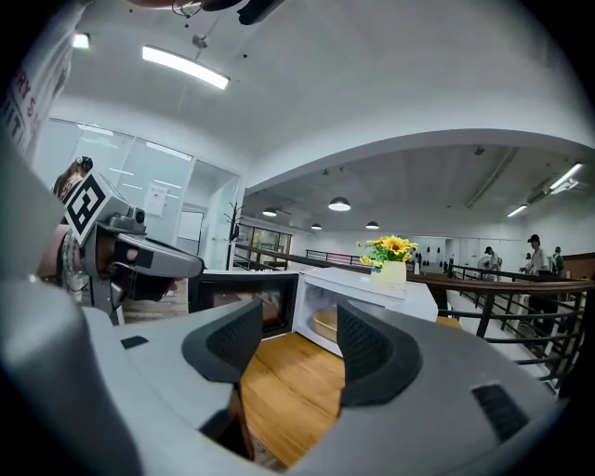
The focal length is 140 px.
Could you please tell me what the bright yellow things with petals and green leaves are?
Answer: Yellow flowers
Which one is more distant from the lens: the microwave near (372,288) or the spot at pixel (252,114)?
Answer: the spot at pixel (252,114)
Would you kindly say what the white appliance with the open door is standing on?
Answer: A wooden surface
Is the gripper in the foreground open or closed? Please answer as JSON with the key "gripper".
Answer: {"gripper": "open"}
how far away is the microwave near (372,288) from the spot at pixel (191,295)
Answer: 0.472 m
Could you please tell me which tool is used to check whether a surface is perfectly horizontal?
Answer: A spirit level
